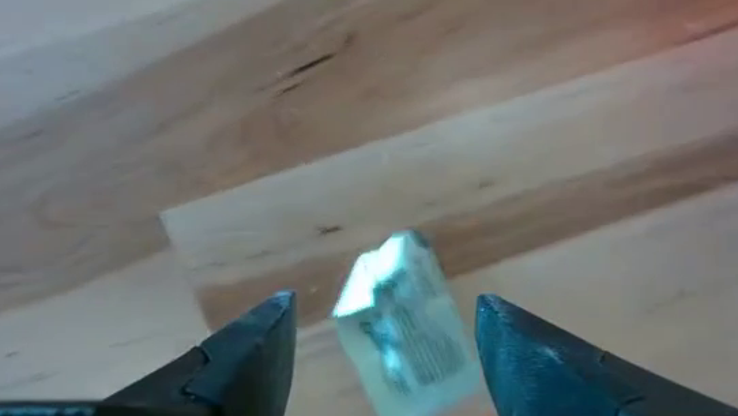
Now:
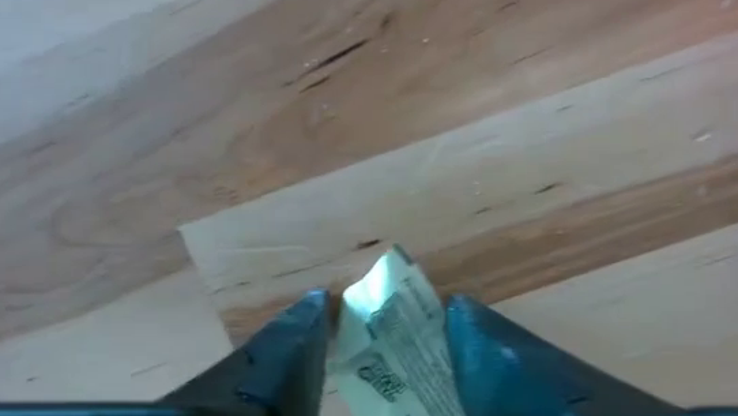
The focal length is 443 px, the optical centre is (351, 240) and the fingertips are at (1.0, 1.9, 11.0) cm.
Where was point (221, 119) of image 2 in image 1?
[201, 118]
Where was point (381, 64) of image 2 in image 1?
[345, 75]
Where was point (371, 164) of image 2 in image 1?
[334, 160]
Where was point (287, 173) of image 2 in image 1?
[261, 166]
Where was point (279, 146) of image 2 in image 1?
[254, 142]
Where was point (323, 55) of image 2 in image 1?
[292, 66]
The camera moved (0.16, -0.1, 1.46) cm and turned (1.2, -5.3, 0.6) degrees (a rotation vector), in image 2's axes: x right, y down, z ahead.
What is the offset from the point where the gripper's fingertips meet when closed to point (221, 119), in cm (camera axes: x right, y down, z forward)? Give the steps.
Same point in image 1: (201, 118)
Lens distortion: small
With the camera's turn undone = (201, 118) rotated by (-1.2, 5.3, -0.6) degrees = (245, 132)
Shift in x = 245 - 221 = 24 px
Pixels from centre = 245 - 351 = -106 px
Depth = (focal length * move right - pixels from centre * move ahead) / shift = (443 * 0.16 - (-106) * 1.46) / 24 = (70.88 - (-154.76)) / 24 = 225.64 / 24 = 9.4 cm
Right of the camera = (x - centre x) * depth / focal length = (221 - 351) * 9.4 / 443 = -2.8 cm
Down from the camera = (y - centre y) * depth / focal length = (119 - 240) * 9.4 / 443 = -2.6 cm
Offset = (right, down, depth) - fingertips = (-2.8, -2.6, 9.4) - (1.0, 1.9, 11.0) = (-3.8, -4.5, -1.6) cm
Would closing now pinch that exact spot? no
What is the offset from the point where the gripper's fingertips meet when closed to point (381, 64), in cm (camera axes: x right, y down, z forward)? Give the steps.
Same point in image 1: (345, 75)
Lens distortion: small
With the camera's turn undone = (345, 75) rotated by (-1.2, 5.3, -0.6) degrees = (384, 85)
Shift in y = 85 - 64 = 21 px
Pixels from centre = 85 - 240 = -155 px
Depth = (focal length * move down - pixels from centre * move ahead) / shift = (443 * (-0.1) - (-155) * 1.46) / 21 = (-44.3 - (-226.3)) / 21 = 182 / 21 = 8.7 cm
Right of the camera = (x - centre x) * depth / focal length = (381 - 351) * 8.7 / 443 = 0.6 cm
Down from the camera = (y - centre y) * depth / focal length = (64 - 240) * 8.7 / 443 = -3.5 cm
Offset = (right, down, depth) - fingertips = (0.6, -3.5, 8.7) - (1.0, 1.9, 11.0) = (-0.4, -5.4, -2.3) cm
Would closing now pinch that exact spot? no
